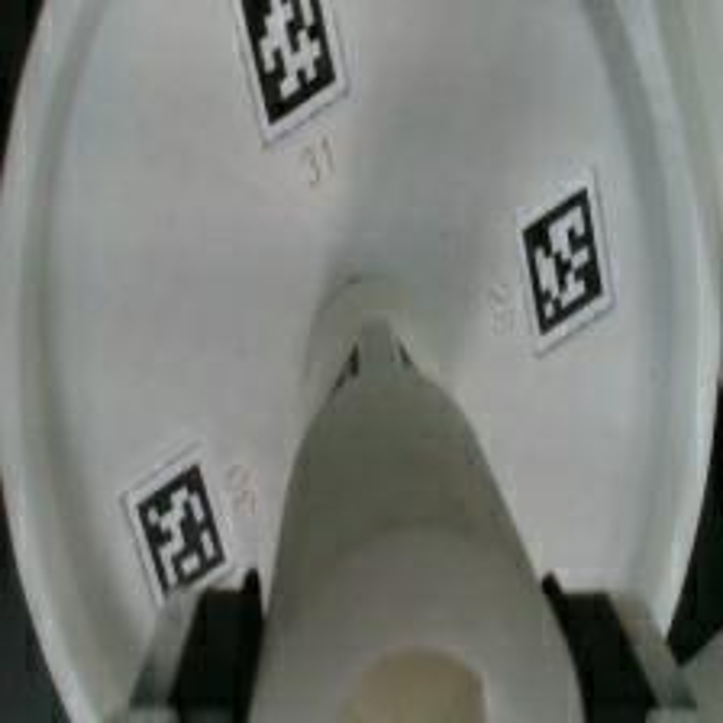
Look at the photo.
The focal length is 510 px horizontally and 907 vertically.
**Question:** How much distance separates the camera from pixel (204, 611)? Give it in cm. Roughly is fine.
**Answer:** 8 cm.

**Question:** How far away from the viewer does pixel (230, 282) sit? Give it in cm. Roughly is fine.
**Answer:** 14 cm.

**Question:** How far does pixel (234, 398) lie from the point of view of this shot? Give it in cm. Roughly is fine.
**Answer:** 15 cm.

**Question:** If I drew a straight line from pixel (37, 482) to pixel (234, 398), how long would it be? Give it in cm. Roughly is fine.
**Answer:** 5 cm.

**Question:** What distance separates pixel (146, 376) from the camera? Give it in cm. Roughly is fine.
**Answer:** 15 cm.

